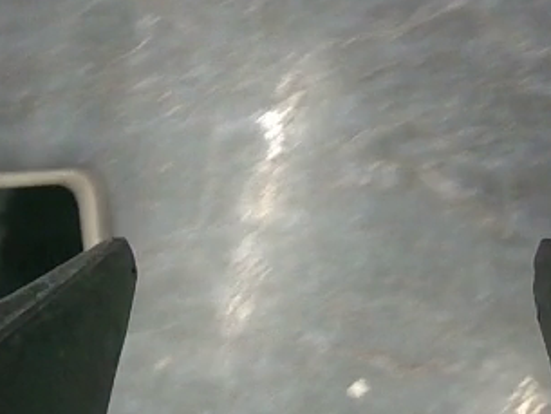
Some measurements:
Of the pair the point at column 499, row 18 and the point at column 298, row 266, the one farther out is the point at column 298, row 266.
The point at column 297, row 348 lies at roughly 333mm from the camera.
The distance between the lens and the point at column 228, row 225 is 335mm.
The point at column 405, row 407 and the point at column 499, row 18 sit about 175mm from each other.
